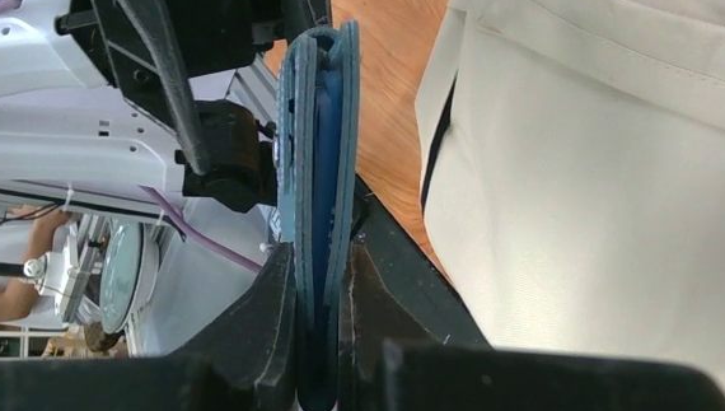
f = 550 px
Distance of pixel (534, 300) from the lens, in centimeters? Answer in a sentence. The camera is separated from pixel (534, 300) by 28.8 cm.
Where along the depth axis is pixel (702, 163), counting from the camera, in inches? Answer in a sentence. The estimated depth of pixel (702, 163) from the camera is 8.9 in.
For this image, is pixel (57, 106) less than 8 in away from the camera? Nope.
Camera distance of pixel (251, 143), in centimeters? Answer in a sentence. The camera sees pixel (251, 143) at a depth of 48.7 cm.
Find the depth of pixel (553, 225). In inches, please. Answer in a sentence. The estimated depth of pixel (553, 225) from the camera is 11.0 in.
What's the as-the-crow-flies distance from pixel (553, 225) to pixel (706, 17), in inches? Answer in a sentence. The distance of pixel (553, 225) from pixel (706, 17) is about 4.3 in.
